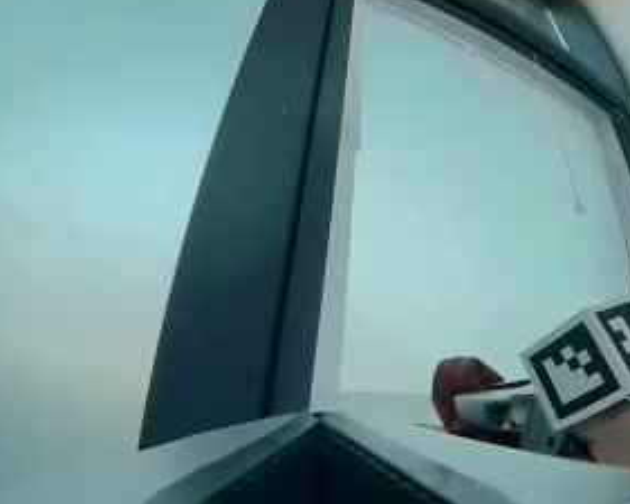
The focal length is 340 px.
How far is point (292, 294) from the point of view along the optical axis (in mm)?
278

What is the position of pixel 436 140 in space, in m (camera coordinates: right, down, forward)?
(0.195, -0.181, 0.517)

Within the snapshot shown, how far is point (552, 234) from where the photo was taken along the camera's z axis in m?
0.542

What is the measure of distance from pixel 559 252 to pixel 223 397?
60.1 centimetres

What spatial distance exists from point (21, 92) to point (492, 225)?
0.675 m

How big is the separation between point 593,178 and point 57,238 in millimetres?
990

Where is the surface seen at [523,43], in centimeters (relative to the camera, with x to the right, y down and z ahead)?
(44.6, -44.5, 59.5)

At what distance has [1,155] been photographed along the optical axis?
28.3 cm

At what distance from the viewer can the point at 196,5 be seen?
411mm

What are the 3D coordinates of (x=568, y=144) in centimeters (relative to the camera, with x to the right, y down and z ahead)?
(58.7, -25.1, 66.7)

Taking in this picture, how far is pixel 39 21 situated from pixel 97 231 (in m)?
0.369

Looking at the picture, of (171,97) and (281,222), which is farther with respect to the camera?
(171,97)

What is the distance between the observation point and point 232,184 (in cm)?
26.3

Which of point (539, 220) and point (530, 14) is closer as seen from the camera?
point (539, 220)

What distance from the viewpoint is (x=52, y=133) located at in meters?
0.307

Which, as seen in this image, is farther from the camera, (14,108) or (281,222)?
(14,108)

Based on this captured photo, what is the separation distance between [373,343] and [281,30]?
37.1cm

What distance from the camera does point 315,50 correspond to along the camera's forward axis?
0.344 meters

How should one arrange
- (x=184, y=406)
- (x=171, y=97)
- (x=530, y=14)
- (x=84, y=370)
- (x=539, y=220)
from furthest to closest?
(x=530, y=14), (x=539, y=220), (x=171, y=97), (x=84, y=370), (x=184, y=406)

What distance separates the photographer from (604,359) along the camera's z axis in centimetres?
17.2

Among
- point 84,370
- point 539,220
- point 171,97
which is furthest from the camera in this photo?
point 539,220

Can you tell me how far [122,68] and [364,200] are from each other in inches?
13.73

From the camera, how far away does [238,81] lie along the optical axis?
0.980 ft
